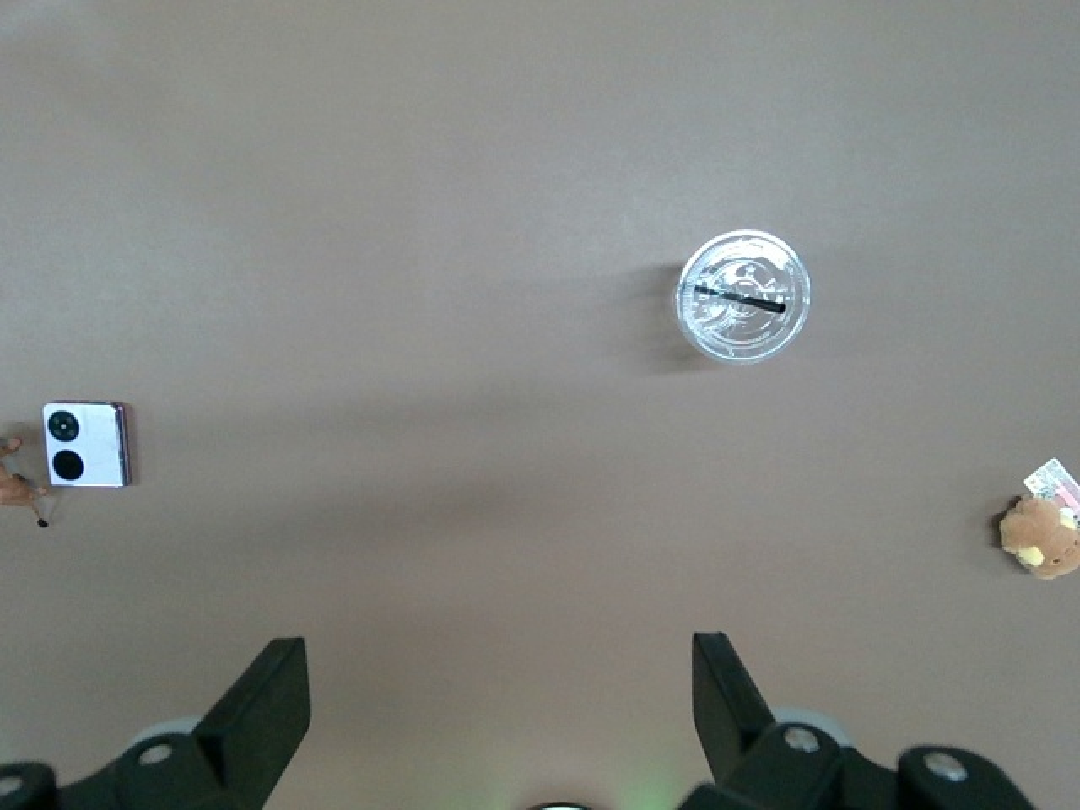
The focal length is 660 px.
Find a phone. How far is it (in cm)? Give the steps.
Pixel: (85, 431)
Opposite edges: (83, 401), (89, 485)
Size in the image = √((89 − 83)² + (485 − 401)²) = 84 px
Physical size ≈ 8.7 cm
Depth = focal length × physical size ÷ size in the image = 660 × 8.7 ÷ 84 = 68.4 cm
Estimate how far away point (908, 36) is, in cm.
57.2
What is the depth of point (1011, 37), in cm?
56.8
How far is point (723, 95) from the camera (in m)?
0.59
